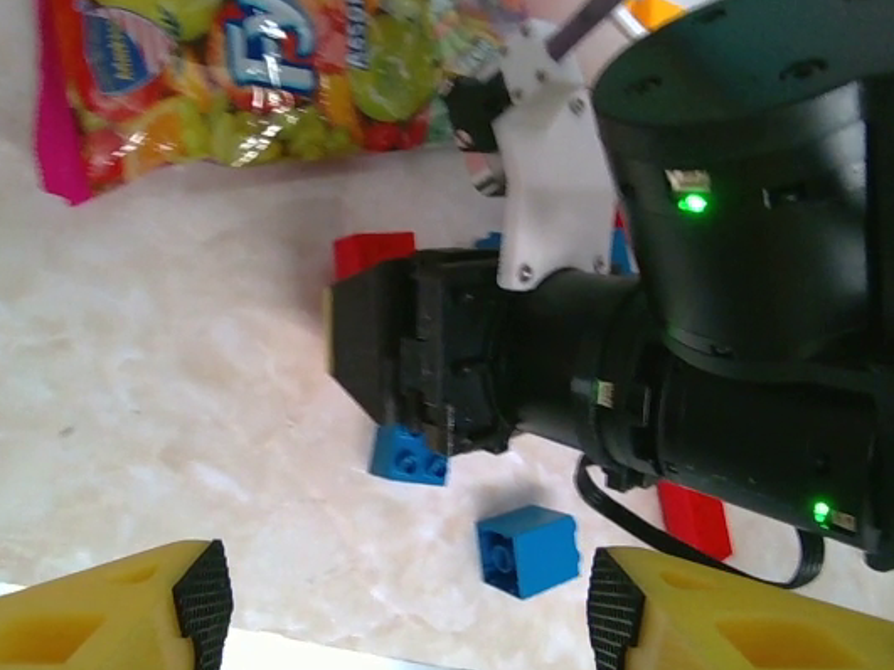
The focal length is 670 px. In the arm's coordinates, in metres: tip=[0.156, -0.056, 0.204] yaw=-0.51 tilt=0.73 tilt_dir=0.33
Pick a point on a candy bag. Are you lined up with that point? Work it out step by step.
Candy bag: pixel (223, 42)
Spot straight below the gripper: (155, 446)
Offset right in the picture ≈ 0.011 m
Offset up in the picture ≈ 0.148 m
Picture right, in the arm's axes = (cos(yaw), sin(yaw)) = (cos(-0.51), sin(-0.51)) = (0.873, -0.488)
Picture up, in the arm's axes = (-sin(yaw), cos(yaw)) = (0.488, 0.873)
Move = offset right * picture right + offset up * picture up = 0.011 * (0.873, -0.488) + 0.148 * (0.488, 0.873) = (0.082, 0.124) m
New position = tip + move = (0.156, -0.056) + (0.082, 0.124) = (0.238, 0.068) m
Distance to move = sqrt(0.082^2 + 0.124^2) = 0.149 m
Lined up (within 0.02 m)? 0.149 >= 0.02, so no
